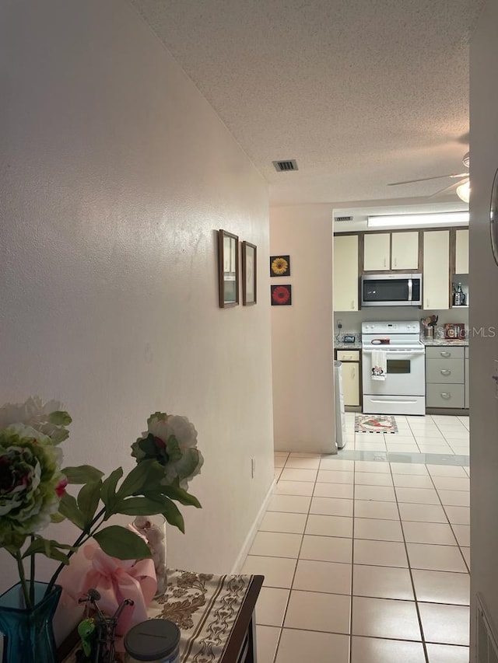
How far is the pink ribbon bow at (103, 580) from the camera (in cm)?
108.4
